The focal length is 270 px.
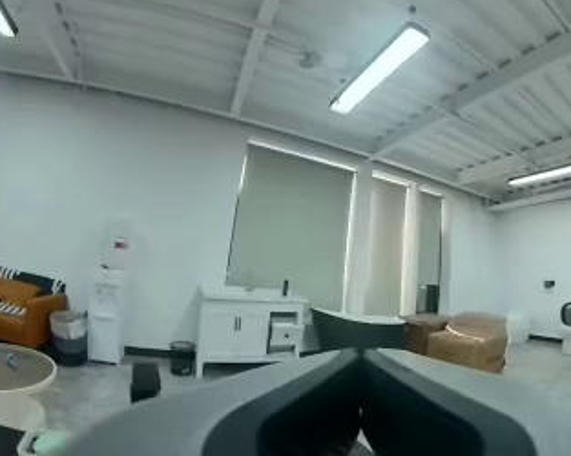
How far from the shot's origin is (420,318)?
125.11 inches

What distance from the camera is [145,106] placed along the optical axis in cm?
304.1

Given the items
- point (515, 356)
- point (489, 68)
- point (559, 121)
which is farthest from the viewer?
point (515, 356)

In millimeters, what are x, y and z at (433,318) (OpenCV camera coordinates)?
(1878, 1223, 3158)

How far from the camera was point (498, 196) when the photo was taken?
428.5 cm

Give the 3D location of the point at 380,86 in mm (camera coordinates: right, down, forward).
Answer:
(888, -1422, 2424)

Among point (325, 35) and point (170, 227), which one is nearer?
point (325, 35)

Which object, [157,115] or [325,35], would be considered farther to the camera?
[157,115]

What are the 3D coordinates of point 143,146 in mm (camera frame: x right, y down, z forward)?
(-1623, -882, 3016)

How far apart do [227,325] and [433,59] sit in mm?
3038

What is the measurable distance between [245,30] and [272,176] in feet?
5.823

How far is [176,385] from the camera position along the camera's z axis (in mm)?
2234

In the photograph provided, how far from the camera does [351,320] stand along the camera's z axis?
2714mm

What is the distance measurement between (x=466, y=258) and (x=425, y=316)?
70.63 inches

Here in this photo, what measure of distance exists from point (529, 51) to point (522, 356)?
3863 millimetres

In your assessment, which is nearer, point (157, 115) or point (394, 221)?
point (157, 115)

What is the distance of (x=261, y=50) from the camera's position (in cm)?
224.0

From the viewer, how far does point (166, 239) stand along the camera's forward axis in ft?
9.926

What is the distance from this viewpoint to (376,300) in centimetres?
375.9

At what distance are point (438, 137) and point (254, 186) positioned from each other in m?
2.473

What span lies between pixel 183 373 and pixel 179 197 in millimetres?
1795

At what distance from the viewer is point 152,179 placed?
3026 millimetres

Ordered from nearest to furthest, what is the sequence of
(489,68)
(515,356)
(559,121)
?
(489,68), (559,121), (515,356)
